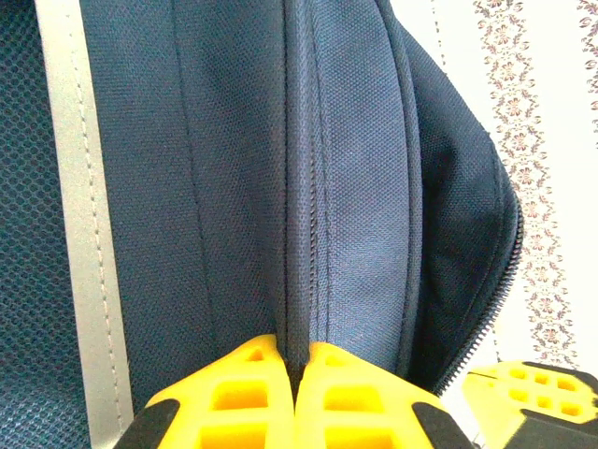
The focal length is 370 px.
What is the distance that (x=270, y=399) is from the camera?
0.211ft

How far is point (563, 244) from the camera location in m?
0.616

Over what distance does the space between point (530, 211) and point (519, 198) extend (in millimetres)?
28

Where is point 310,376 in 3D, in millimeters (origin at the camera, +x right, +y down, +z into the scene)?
(3, 29, 72)

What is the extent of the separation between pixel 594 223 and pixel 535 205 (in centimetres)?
8.5

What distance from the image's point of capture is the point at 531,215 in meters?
0.640

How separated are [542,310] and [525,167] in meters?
0.262

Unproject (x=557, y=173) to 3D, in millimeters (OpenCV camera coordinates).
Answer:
(434, -89, 597)

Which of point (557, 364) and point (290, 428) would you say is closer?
point (290, 428)

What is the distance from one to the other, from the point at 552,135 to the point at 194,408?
27.87 inches

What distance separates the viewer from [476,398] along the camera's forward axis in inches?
8.71

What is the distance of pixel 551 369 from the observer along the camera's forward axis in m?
0.226

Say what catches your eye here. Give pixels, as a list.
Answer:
- open zipper track (500,299)

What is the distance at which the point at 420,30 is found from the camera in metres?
0.569

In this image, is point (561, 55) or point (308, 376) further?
point (561, 55)

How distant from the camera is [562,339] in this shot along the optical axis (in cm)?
65.5

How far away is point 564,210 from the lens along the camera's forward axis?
0.603 meters
